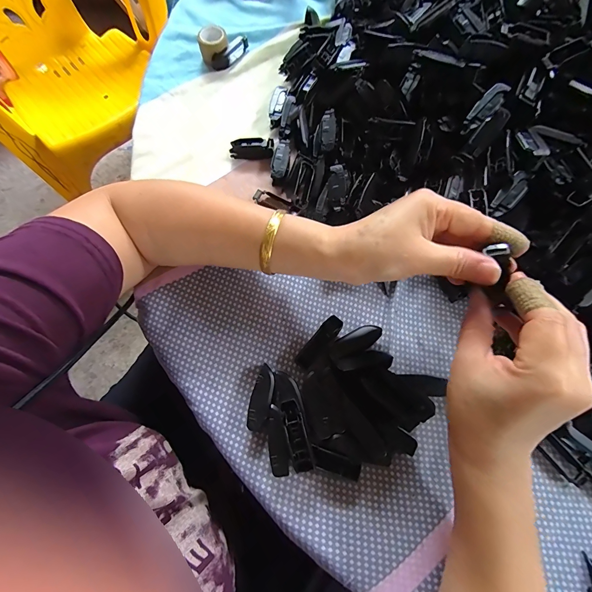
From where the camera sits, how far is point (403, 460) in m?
0.27

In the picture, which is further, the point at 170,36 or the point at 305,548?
the point at 170,36

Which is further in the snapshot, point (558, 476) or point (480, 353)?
point (558, 476)

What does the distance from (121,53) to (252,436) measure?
4.445ft

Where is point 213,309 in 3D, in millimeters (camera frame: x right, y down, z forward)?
(-80, 13, 304)

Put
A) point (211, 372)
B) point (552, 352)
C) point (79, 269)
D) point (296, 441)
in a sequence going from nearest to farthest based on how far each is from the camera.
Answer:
point (552, 352) → point (79, 269) → point (296, 441) → point (211, 372)

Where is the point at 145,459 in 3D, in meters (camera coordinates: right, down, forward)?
(-0.122, 0.132, 0.253)

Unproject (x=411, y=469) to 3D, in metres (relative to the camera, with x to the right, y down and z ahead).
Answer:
(0.099, 0.149, 0.268)

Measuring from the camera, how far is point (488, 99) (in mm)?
283

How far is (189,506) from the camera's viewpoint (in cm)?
28.5

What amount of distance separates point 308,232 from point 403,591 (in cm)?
28.7

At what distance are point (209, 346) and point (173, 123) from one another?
269 mm

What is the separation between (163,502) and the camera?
0.811 ft

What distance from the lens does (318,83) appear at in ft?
1.12

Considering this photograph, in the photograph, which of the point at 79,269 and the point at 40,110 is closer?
the point at 79,269

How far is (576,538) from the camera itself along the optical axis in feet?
0.84

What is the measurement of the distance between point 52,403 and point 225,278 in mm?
165

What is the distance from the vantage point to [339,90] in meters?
0.32

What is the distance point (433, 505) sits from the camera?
260 millimetres

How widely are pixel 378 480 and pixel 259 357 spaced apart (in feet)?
0.48

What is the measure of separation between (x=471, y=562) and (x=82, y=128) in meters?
1.32

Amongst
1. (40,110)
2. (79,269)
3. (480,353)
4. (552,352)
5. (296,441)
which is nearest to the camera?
(552,352)

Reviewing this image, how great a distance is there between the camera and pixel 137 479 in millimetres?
240
